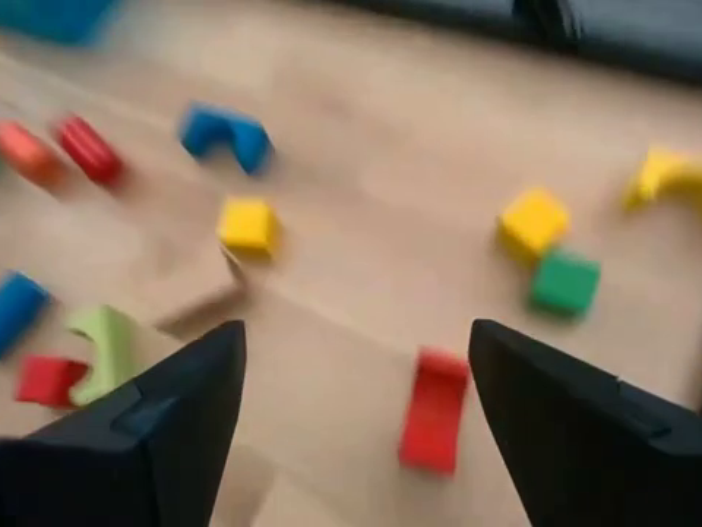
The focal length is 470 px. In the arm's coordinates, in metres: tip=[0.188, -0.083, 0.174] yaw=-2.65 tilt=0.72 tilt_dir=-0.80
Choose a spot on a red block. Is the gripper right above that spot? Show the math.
Red block: pixel (435, 410)
Going straight down, the gripper lands at: (410, 393)
Error right in the image ≈ 0.013 m
Error up in the image ≈ -0.010 m
Image right, in the arm's axes = (cos(yaw), sin(yaw)) = (cos(-2.65), sin(-2.65)) = (-0.882, -0.472)
Image up, in the arm's axes = (-sin(yaw), cos(yaw)) = (0.472, -0.882)
Move = error right * image right + error up * image up = 0.013 * (-0.882, -0.472) + (-0.010) * (0.472, -0.882) = (-0.016, 0.003) m
Target = tip + move = (0.188, -0.083) + (-0.016, 0.003) = (0.172, -0.080) m
Length of the move = sqrt((-0.016)^2 + 0.003^2) = 0.016 m
Lined up (within 0.02 m)? 0.016 < 0.02, so yes
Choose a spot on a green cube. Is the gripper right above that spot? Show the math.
Green cube: pixel (566, 281)
Going straight down, the gripper lands at: (410, 393)
Error right in the image ≈ 0.090 m
Error up in the image ≈ 0.057 m
Image right, in the arm's axes = (cos(yaw), sin(yaw)) = (cos(-2.65), sin(-2.65)) = (-0.882, -0.472)
Image up, in the arm's axes = (-sin(yaw), cos(yaw)) = (0.472, -0.882)
Move = error right * image right + error up * image up = 0.090 * (-0.882, -0.472) + 0.057 * (0.472, -0.882) = (-0.052, -0.093) m
Target = tip + move = (0.188, -0.083) + (-0.052, -0.093) = (0.136, -0.176) m
Length of the move = sqrt((-0.052)^2 + (-0.093)^2) = 0.107 m
Lined up (within 0.02 m)? 0.107 >= 0.02, so no
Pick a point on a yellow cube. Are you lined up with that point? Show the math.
Yellow cube: pixel (536, 221)
Going straight down, the gripper lands at: (410, 393)
Error right in the image ≈ 0.079 m
Error up in the image ≈ 0.096 m
Image right, in the arm's axes = (cos(yaw), sin(yaw)) = (cos(-2.65), sin(-2.65)) = (-0.882, -0.472)
Image up, in the arm's axes = (-sin(yaw), cos(yaw)) = (0.472, -0.882)
Move = error right * image right + error up * image up = 0.079 * (-0.882, -0.472) + 0.096 * (0.472, -0.882) = (-0.024, -0.122) m
Target = tip + move = (0.188, -0.083) + (-0.024, -0.122) = (0.164, -0.205) m
Length of the move = sqrt((-0.024)^2 + (-0.122)^2) = 0.124 m
Lined up (within 0.02 m)? 0.124 >= 0.02, so no
